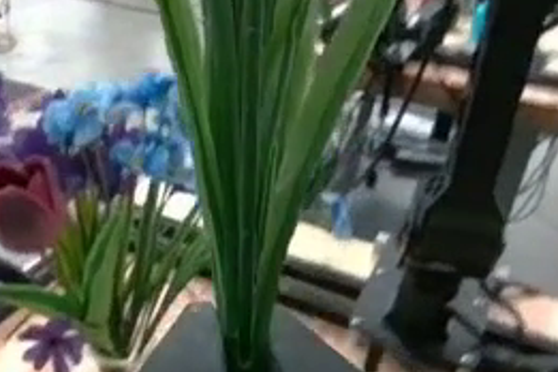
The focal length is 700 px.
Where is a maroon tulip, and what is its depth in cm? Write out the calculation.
Pixel: (22, 195)
Edges: (17, 164), (33, 252)
Apparent size = √((33 - 17)² + (252 - 164)²) = 89 px
True size ≈ 4.0 cm
Depth = focal length · true size / apparent size = 700 · 4.0 / 89 = 31.5 cm
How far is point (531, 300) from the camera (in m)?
0.80
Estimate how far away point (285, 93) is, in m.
0.09
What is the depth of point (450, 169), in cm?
61.7
